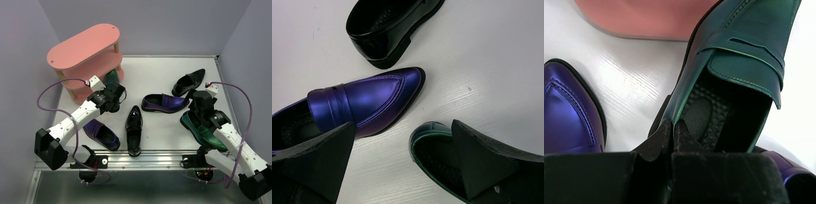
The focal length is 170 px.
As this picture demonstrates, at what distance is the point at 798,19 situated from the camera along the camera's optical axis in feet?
1.270

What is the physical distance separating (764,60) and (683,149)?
3.66 inches

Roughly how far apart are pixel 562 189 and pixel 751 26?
0.495ft

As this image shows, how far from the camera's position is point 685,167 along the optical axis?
0.032m

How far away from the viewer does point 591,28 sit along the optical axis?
0.937ft

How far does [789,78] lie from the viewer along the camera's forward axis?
0.379 meters

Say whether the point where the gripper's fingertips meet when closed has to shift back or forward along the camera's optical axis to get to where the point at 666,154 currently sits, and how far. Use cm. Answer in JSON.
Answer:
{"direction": "back", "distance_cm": 7.5}

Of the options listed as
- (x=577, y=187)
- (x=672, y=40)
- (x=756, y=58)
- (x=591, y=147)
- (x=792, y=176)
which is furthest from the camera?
(x=672, y=40)

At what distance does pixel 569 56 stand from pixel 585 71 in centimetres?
3.4

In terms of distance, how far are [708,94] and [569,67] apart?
21.1cm

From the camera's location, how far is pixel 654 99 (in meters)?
0.310

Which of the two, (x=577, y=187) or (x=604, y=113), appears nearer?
(x=577, y=187)

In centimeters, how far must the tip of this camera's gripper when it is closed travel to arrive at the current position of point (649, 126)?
16.9

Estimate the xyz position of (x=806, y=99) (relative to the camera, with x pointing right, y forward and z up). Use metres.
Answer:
(0.296, 0.389, 0.011)

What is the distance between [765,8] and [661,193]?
0.160m

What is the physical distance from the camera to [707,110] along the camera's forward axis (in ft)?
0.673

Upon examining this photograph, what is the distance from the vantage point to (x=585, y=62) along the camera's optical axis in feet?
0.931

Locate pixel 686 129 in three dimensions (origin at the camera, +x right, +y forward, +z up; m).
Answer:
(0.003, 0.114, -0.017)

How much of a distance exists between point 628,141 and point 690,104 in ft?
0.524

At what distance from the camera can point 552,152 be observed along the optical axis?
0.727 feet

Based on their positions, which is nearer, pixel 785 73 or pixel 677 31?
pixel 677 31

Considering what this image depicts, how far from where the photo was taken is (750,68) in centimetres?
12.3

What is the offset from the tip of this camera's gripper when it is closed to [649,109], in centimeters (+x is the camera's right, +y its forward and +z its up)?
(-5.3, 15.8, 0.8)

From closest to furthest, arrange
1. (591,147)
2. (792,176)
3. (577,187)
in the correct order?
(577,187) < (591,147) < (792,176)

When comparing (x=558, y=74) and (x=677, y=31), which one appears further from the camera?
(x=677, y=31)

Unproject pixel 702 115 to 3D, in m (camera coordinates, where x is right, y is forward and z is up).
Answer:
(0.026, 0.203, -0.013)

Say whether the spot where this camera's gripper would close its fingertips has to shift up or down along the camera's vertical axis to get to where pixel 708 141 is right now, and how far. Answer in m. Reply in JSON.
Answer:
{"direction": "down", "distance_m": 0.029}
